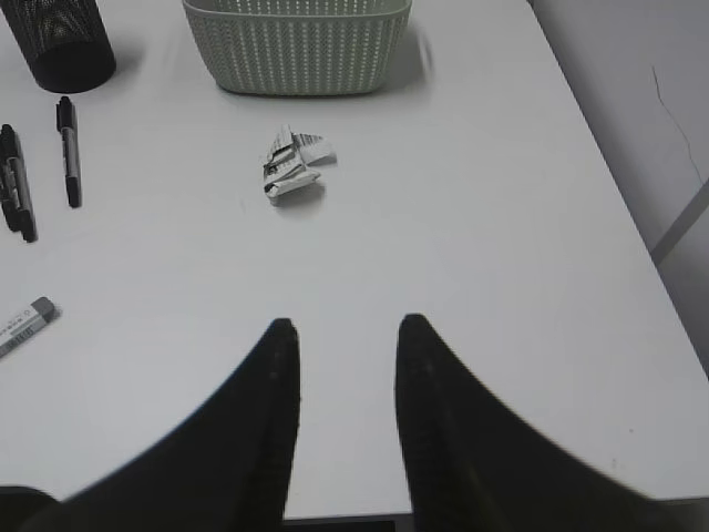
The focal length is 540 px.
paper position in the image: (294, 166)
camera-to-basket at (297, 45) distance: 18 in.
